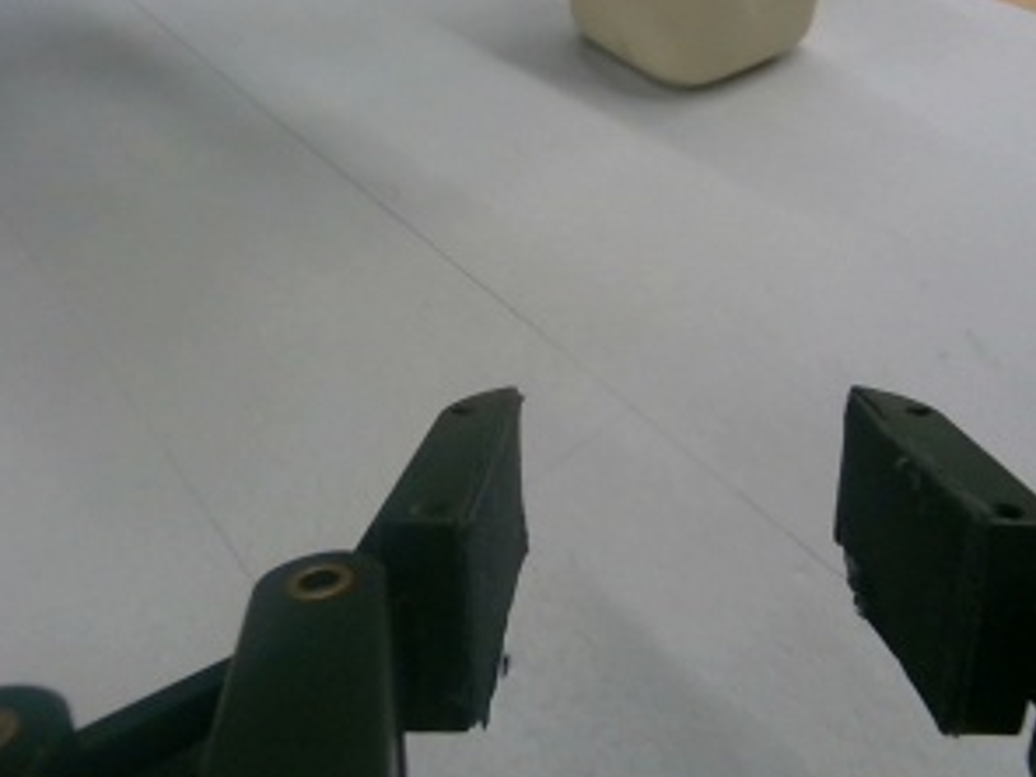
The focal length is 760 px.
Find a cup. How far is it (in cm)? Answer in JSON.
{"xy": [698, 33], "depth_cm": 26.7}
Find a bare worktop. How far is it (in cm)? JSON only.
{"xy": [194, 337], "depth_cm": 20.6}
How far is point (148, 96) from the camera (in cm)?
28.8
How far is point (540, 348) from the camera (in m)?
0.204
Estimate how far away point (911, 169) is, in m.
0.260
